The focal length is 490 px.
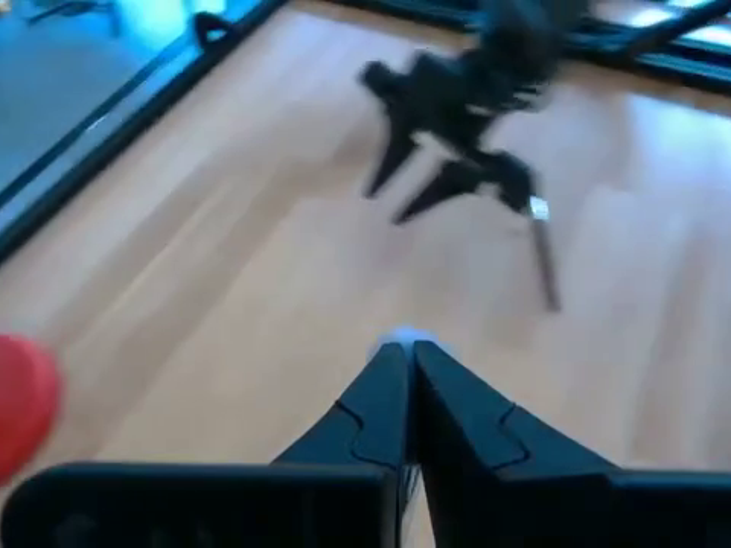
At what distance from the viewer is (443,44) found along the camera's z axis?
2.302 ft

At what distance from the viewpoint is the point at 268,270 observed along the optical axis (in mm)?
499

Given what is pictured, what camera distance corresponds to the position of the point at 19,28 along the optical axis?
230.0 cm

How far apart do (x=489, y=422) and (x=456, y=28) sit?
0.754 metres

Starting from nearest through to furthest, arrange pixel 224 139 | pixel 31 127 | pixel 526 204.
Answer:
pixel 526 204 → pixel 224 139 → pixel 31 127

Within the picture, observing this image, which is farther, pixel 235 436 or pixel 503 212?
pixel 503 212

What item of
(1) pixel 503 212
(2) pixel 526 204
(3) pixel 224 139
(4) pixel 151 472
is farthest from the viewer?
(3) pixel 224 139

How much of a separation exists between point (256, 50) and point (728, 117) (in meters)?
0.616

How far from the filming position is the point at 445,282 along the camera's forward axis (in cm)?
48.6

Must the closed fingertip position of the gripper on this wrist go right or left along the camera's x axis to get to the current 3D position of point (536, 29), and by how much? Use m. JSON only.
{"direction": "right", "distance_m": 0.111}

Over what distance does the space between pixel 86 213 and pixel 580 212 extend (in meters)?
0.546

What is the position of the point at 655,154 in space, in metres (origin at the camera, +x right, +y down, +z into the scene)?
(0.330, -0.136, 0.573)

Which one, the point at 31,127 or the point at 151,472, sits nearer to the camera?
the point at 151,472

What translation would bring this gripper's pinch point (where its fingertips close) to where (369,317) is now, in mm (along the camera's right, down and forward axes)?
(-3, 21, 358)

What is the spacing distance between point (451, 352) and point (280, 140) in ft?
1.099

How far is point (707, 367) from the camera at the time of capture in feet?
1.420

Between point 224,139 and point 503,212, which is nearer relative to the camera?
point 503,212

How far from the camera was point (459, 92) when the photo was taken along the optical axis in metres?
0.384

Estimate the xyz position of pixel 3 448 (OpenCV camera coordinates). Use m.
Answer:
(-0.294, 0.142, 0.383)

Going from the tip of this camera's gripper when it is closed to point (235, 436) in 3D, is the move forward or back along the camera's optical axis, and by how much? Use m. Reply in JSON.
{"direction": "forward", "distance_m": 0.299}

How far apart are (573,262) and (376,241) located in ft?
0.643

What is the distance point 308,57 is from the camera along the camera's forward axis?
695 mm

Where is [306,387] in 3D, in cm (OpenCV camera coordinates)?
(-5.2, 10.0, 43.1)

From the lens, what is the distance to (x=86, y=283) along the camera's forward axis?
49.6 cm

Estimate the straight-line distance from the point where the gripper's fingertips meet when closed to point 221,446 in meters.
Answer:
0.343

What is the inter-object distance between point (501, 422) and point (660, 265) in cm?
50.1

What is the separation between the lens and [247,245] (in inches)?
20.32
